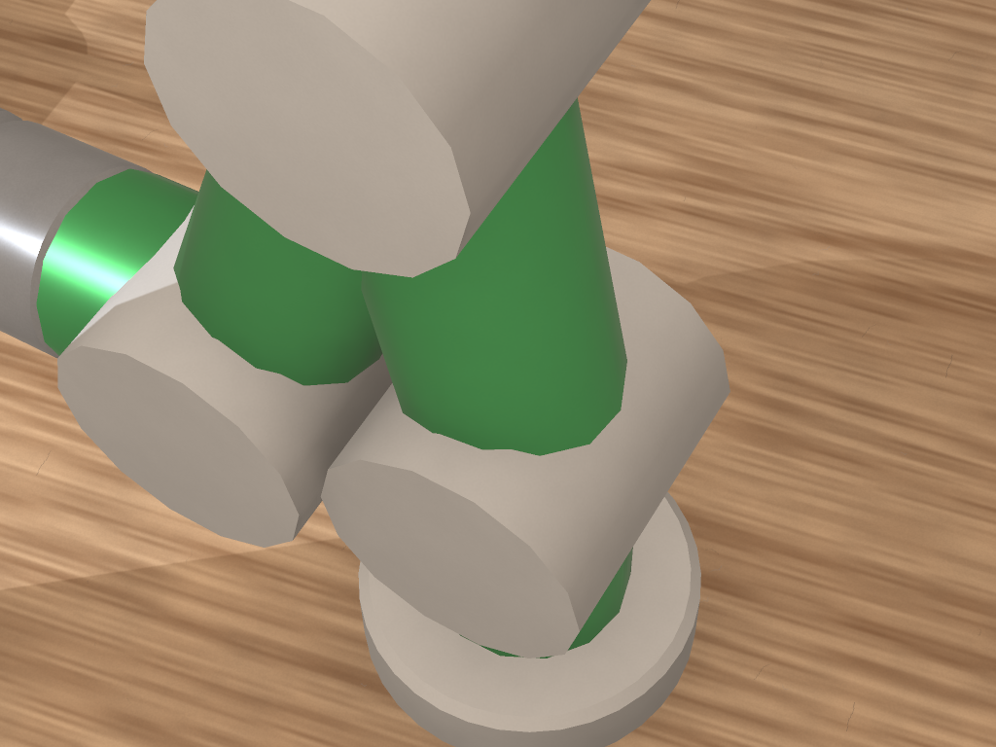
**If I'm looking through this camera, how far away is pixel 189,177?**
That's 0.876 meters.

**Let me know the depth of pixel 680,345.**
It's 0.632 meters away.

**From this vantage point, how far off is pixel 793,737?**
Roughly 0.719 meters.

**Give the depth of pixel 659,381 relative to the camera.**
0.626 meters.

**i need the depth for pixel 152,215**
0.659 meters.

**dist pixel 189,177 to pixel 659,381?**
0.326 meters or so.

